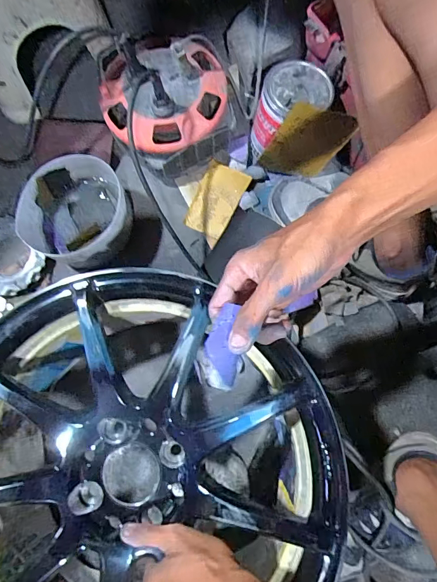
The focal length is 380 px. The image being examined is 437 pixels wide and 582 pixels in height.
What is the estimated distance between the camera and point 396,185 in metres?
0.288

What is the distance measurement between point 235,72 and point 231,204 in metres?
0.235

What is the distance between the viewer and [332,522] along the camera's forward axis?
35.9 centimetres

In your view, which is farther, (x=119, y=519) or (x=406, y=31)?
(x=119, y=519)

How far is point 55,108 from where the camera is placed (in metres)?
0.659

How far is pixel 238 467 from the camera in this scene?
546mm

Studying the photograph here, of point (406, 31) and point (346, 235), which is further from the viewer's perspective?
point (406, 31)

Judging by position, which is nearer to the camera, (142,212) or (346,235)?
(346,235)

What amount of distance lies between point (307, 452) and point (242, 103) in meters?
0.576

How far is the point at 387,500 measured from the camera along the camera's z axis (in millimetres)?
446

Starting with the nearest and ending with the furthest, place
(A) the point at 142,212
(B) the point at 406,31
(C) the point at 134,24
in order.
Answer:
1. (B) the point at 406,31
2. (A) the point at 142,212
3. (C) the point at 134,24

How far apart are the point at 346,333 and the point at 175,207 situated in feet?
1.141

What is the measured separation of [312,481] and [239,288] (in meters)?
0.222

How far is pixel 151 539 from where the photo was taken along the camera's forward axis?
356 mm

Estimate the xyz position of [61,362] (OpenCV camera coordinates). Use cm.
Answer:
(-22.6, 10.4, 54.5)

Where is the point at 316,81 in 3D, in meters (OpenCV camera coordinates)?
(0.146, -0.312, 0.561)

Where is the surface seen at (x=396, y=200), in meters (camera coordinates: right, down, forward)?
(0.137, -0.070, 0.292)

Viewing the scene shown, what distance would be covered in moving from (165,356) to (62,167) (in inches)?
12.77

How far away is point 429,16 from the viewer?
1.062 ft

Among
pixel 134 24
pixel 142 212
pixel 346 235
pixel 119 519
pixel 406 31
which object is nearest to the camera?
pixel 346 235

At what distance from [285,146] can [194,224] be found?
0.625 ft

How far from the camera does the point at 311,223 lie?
11.59 inches

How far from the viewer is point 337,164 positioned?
0.654 m
